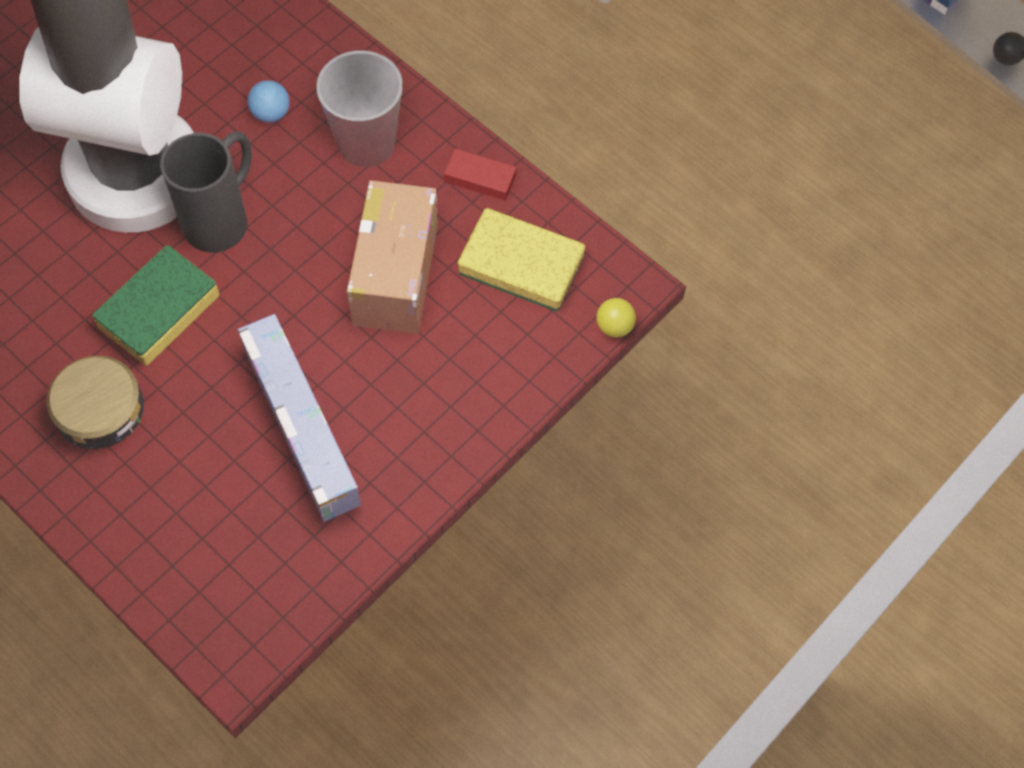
camera range to the box located at column 393, row 257	4.6 ft.
camera range to the sponge located at column 521, row 259	4.8 ft.
camera range to the ball located at column 616, row 317	4.7 ft.
camera range to pixel column 387, row 346	4.8 ft.
camera range to pixel column 545, row 82	8.0 ft.
camera range to pixel column 330, row 76	4.9 ft.
measured depth of pixel column 481, row 647	6.7 ft.
pixel column 146, row 305 z-depth	4.7 ft.
